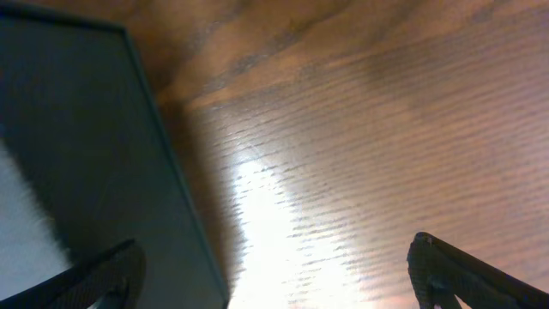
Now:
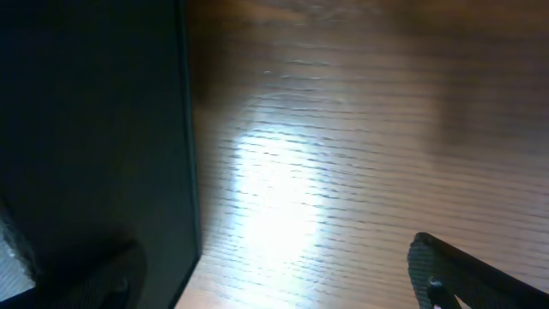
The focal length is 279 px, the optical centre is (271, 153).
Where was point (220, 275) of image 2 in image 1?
out of view
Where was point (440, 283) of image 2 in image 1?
on the gripper
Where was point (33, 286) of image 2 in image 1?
on the gripper
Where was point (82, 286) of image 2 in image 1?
on the gripper
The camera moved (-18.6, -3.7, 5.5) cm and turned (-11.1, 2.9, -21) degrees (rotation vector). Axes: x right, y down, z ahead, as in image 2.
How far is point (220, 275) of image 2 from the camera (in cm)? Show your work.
Match in image 1: out of view, so can't triangulate
Depth ≈ 17.5 cm
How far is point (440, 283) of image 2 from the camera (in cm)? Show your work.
Match in image 1: it moves with the camera, so can't triangulate
Depth ≈ 7.5 cm
